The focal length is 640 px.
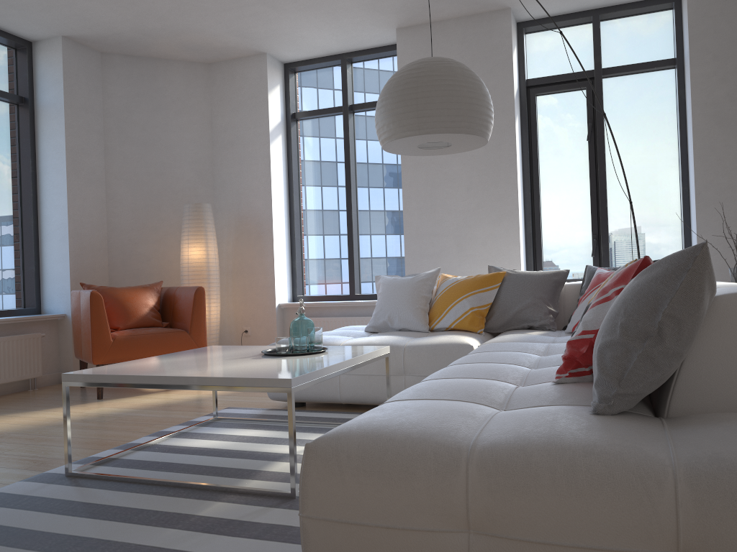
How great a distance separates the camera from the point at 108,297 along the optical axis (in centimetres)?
504

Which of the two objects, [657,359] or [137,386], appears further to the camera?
[137,386]

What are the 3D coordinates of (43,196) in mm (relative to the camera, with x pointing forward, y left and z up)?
(5581, 2841, 695)

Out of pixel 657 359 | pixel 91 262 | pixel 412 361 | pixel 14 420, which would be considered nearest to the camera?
pixel 657 359

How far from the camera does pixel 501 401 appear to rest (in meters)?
1.92

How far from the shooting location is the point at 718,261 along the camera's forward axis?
15.5 ft

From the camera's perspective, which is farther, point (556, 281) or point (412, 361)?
point (556, 281)

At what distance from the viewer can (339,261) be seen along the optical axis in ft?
20.8

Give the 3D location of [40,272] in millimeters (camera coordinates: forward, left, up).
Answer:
(5598, 2875, 28)

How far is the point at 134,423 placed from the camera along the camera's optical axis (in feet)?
12.3

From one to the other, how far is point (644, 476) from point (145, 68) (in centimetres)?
599

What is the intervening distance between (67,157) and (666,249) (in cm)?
513

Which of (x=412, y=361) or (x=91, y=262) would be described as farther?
(x=91, y=262)

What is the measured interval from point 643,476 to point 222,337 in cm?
540

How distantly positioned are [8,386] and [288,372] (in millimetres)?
3647

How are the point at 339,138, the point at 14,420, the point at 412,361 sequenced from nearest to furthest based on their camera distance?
the point at 412,361 → the point at 14,420 → the point at 339,138

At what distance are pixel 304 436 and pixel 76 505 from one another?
1166 millimetres

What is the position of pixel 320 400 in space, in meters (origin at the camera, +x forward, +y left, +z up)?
(3.90, 0.29, -0.76)

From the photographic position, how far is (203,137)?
6280 mm

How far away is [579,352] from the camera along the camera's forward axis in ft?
6.70

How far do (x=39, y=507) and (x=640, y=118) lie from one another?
509cm

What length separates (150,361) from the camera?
3001mm

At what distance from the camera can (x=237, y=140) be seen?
6.21 m
